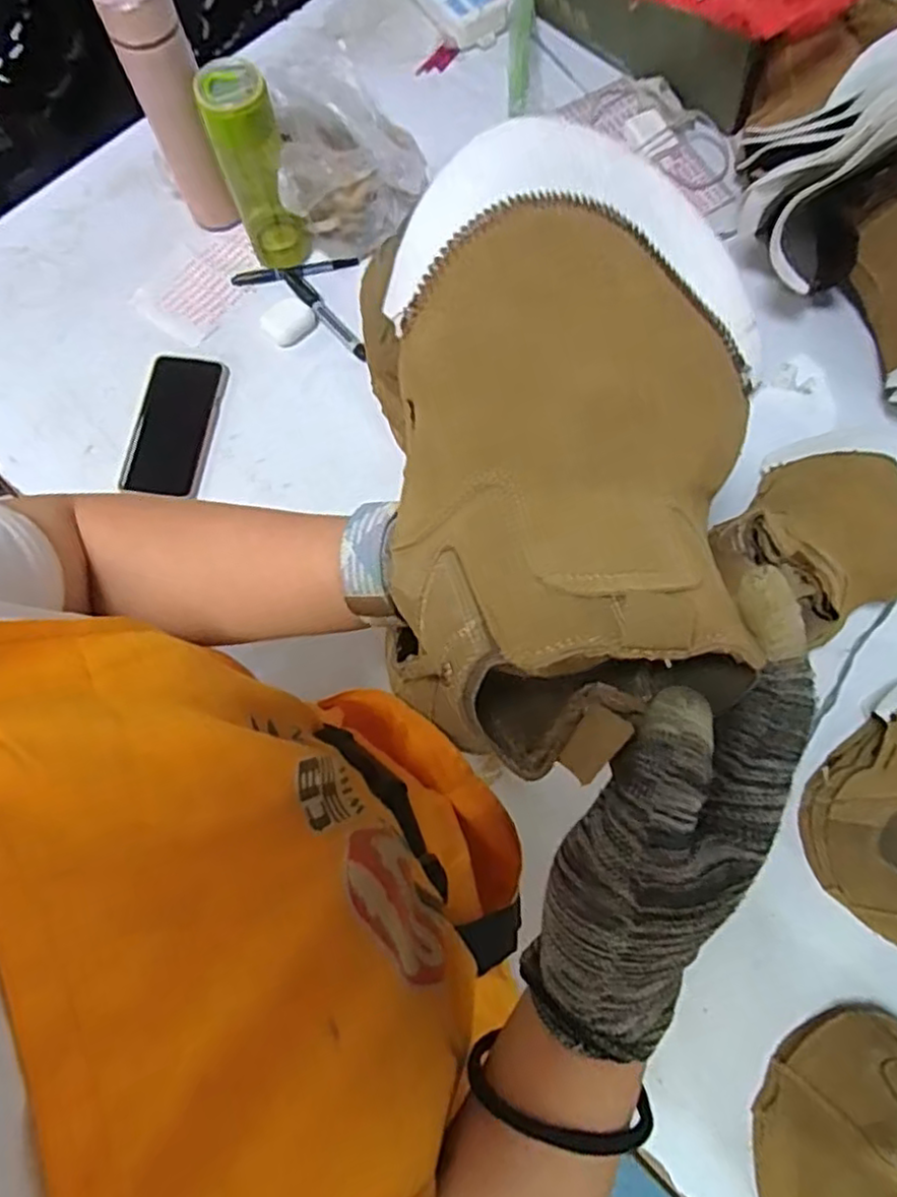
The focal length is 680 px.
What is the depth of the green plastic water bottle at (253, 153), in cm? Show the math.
Endpoints: (222, 60), (284, 271)
Physical span ≈ 22.6 cm
Span in the image = sqrt((284 - 222)^2 + (271 - 60)^2) = 220 px
Depth = focal length * physical span / span in the image = 680 * 22.6 / 220 = 69.9 cm
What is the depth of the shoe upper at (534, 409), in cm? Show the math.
Endpoints: (538, 117), (588, 780)
Physical span ≈ 25.9 cm
Span in the image = sqrt((588 - 538)^2 + (780 - 117)^2) = 665 px
Depth = focal length * physical span / span in the image = 680 * 25.9 / 665 = 26.5 cm
